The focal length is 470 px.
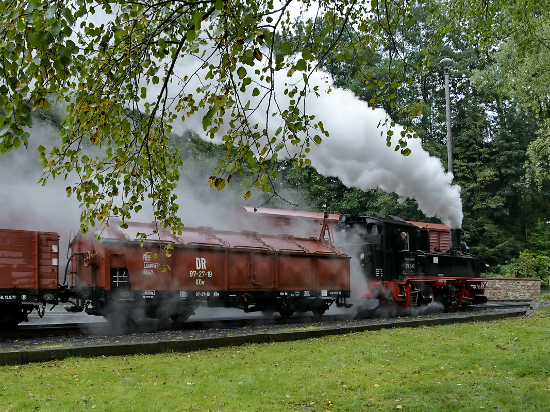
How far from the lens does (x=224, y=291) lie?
11786 millimetres

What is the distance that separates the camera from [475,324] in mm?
12523

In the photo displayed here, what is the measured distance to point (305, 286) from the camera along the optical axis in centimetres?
1323

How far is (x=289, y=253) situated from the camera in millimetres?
12977

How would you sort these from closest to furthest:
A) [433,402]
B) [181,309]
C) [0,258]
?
[433,402] < [0,258] < [181,309]

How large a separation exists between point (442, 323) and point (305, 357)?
632 centimetres

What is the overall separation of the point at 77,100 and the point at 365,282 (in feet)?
38.4

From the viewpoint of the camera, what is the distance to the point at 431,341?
9536 mm

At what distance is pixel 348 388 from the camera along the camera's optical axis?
19.2ft

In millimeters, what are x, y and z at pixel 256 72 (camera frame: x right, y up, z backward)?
(-219, 1573, -5544)

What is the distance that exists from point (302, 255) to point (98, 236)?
25.2 feet

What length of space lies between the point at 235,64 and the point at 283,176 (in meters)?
23.4

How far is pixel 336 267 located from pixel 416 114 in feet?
28.4

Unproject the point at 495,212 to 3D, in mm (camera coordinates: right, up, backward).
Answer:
(15571, -494, -33629)

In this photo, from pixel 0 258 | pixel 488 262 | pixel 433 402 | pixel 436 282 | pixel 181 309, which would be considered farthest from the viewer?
pixel 488 262

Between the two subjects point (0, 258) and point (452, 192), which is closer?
point (0, 258)

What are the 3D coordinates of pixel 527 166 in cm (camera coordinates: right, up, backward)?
(1483, 235, -2799)

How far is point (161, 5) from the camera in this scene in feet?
15.6

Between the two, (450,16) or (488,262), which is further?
(488,262)

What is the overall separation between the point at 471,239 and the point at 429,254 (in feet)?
64.7

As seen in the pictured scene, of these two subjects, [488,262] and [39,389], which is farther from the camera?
[488,262]

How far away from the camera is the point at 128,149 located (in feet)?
17.8

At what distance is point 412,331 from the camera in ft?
35.9
